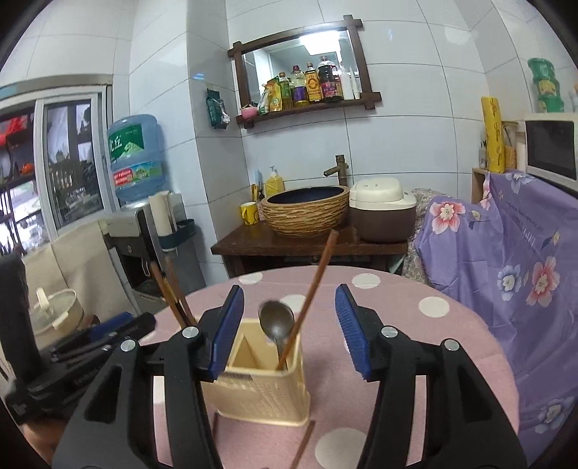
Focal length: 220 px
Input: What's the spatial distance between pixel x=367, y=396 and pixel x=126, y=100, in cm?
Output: 157.6 centimetres
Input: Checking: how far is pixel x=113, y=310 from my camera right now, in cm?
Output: 82.1 centimetres
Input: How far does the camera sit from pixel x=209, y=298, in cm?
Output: 54.5 centimetres
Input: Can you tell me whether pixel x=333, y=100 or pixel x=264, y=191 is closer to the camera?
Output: pixel x=333, y=100
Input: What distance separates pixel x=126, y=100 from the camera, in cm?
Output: 85.2 centimetres
